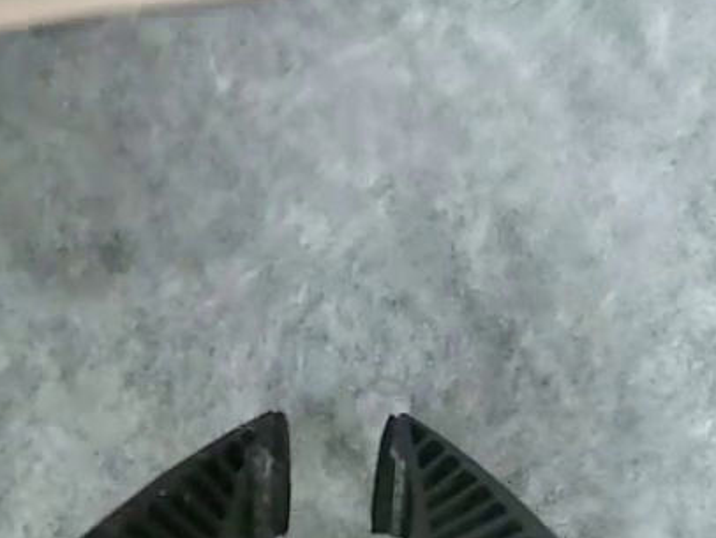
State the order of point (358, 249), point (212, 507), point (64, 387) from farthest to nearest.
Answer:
point (358, 249)
point (64, 387)
point (212, 507)

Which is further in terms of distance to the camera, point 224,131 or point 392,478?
point 224,131

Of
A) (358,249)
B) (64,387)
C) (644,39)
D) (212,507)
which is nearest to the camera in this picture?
(212,507)

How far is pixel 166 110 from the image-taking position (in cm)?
14.6

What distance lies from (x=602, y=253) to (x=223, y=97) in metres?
0.085

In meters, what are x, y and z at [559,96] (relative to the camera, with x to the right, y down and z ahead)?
(0.043, -0.037, 0.174)

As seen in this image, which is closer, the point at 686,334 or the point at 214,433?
the point at 214,433

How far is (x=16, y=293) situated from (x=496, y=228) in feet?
0.300

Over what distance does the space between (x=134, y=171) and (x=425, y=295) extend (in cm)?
5.9

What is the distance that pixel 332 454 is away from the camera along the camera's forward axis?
145 mm

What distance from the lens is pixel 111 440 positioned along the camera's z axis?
0.134 m

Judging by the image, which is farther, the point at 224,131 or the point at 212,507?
the point at 224,131

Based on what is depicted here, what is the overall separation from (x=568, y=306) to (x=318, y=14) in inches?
3.05

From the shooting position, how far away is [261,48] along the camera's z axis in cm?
15.3

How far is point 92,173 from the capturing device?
14.0cm

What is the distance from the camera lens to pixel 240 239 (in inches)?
5.75

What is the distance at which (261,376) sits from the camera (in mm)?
143

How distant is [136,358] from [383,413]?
4.6cm

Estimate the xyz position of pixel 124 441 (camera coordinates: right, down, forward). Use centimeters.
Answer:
(-4.0, 2.9, 13.4)

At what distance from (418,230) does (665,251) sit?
0.059 m

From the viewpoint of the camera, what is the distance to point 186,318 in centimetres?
14.1

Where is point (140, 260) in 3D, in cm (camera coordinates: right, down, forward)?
(-3.8, -0.2, 14.0)

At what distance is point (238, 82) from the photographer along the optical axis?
15.1 centimetres
